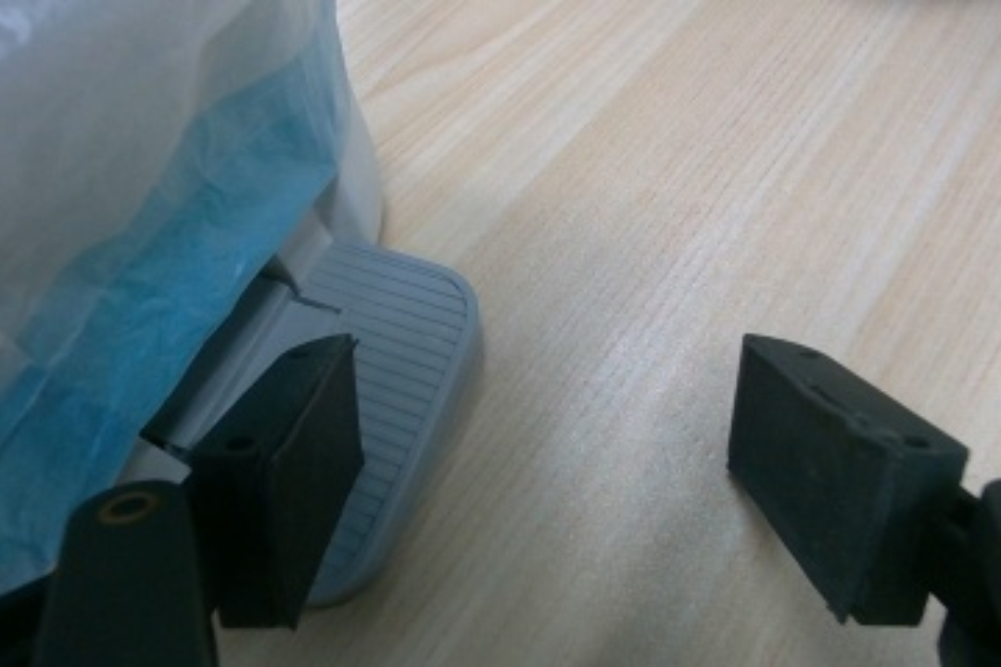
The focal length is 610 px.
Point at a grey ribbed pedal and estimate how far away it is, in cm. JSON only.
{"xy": [404, 298], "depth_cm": 12.7}
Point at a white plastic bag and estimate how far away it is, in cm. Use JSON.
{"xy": [129, 120], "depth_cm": 6.7}
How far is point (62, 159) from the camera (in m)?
0.06
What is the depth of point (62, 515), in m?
0.07
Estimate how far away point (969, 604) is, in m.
0.06
